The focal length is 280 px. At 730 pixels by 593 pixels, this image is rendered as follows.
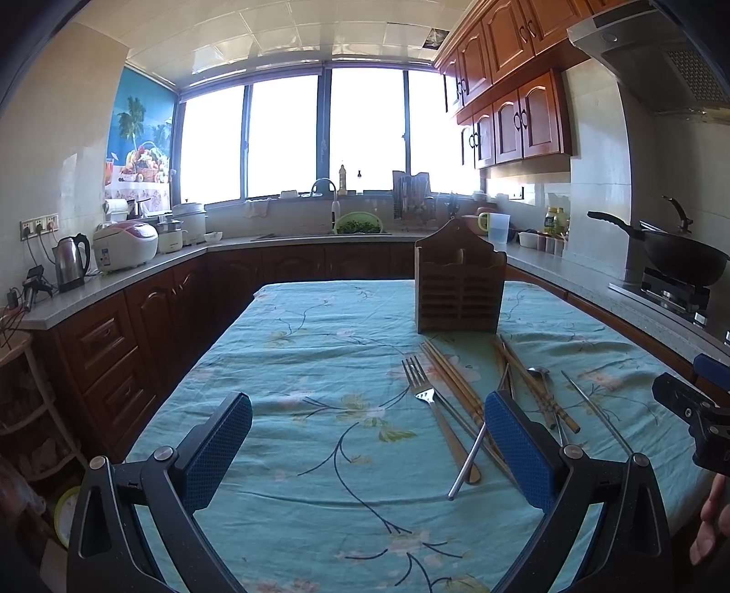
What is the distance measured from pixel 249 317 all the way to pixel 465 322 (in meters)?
0.402

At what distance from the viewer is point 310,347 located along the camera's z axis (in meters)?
0.405

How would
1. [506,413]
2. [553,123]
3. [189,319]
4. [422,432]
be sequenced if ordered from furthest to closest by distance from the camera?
[189,319], [553,123], [422,432], [506,413]

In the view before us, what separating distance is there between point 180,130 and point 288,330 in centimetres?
250.0

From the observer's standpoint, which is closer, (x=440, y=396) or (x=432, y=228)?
(x=440, y=396)

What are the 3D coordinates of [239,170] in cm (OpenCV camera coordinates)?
(-104.8, -114.4, 187.8)

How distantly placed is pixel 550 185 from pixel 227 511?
5.956 ft

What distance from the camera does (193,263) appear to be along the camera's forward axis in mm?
1262

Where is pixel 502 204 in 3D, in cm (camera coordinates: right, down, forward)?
(99.8, -81.4, 183.2)

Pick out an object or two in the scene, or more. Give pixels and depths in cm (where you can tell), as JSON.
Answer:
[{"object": "floral turquoise tablecloth", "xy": [319, 364], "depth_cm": 36.1}, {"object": "extractor hood", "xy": [661, 59]}]

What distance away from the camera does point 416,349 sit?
1.313 ft

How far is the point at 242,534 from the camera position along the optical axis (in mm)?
134

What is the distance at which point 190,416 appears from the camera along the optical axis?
241 millimetres

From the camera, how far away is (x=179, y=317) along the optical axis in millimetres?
1127

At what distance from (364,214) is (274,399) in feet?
5.408

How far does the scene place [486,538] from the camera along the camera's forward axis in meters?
0.132

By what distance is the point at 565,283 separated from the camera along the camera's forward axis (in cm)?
62.4

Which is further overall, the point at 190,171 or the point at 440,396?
the point at 190,171
